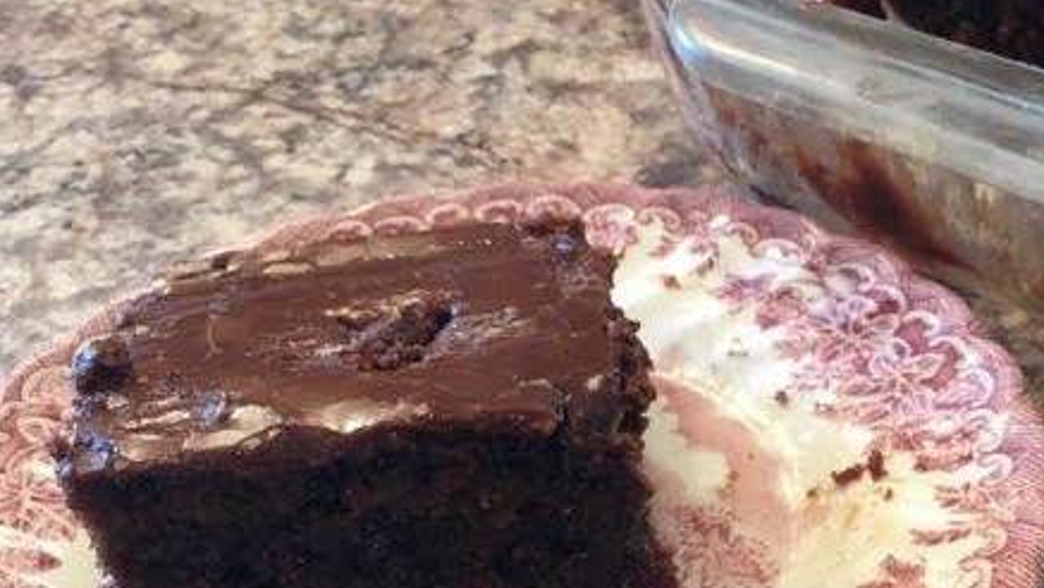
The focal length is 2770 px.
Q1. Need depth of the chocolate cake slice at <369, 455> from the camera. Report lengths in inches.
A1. About 14.6 inches

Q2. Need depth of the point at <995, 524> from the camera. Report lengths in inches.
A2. About 14.6 inches

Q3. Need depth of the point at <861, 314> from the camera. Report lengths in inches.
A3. About 16.4 inches

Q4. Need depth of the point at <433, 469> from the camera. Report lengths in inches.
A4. About 14.8 inches

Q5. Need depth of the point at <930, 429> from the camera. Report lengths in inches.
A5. About 15.6 inches

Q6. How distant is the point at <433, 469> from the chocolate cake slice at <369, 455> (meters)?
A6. About 0.009 meters

